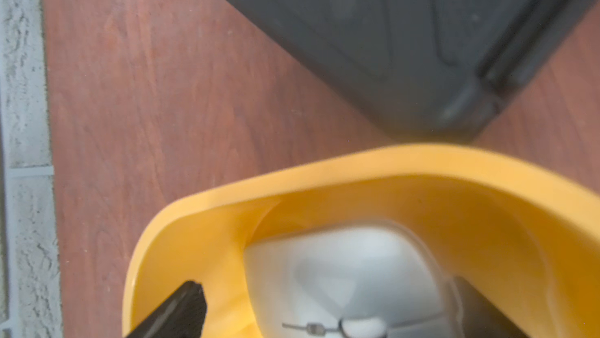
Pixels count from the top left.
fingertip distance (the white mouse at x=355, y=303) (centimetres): 1.5
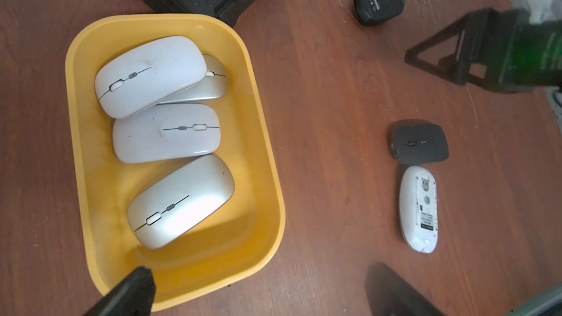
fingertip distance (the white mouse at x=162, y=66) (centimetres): 20.8
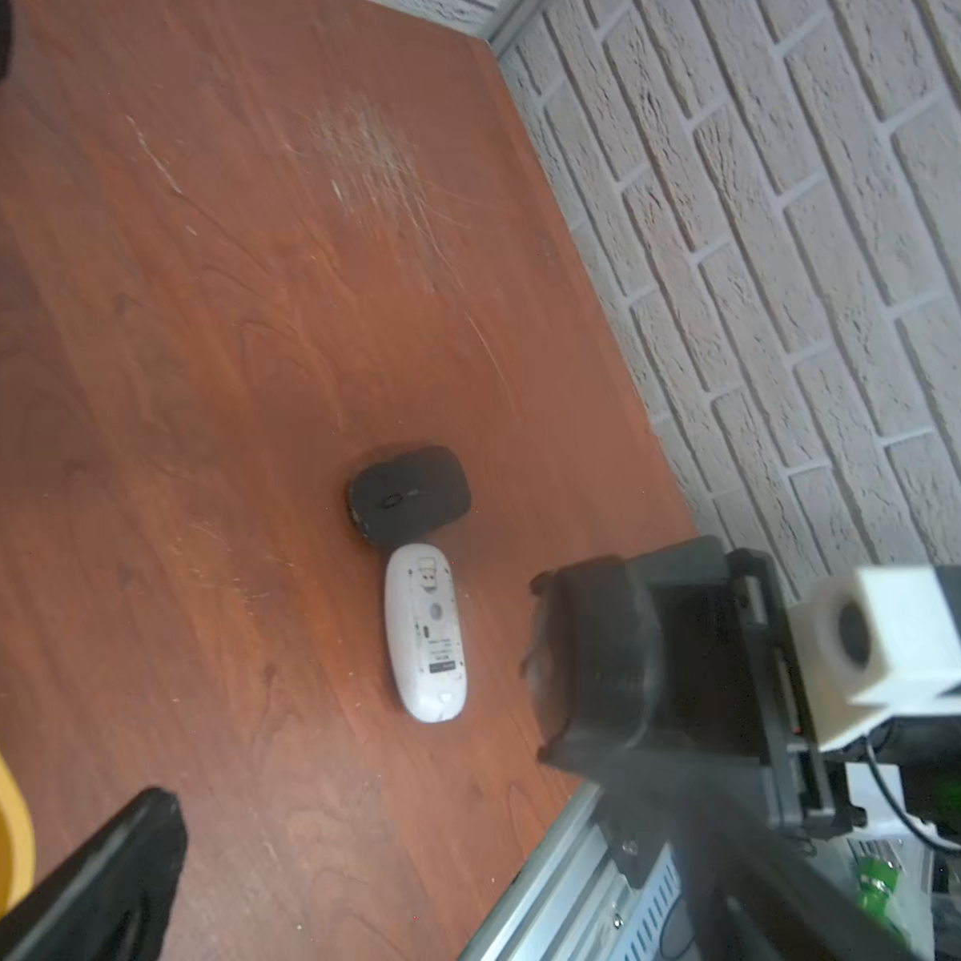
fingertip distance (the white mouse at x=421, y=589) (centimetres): 27.5
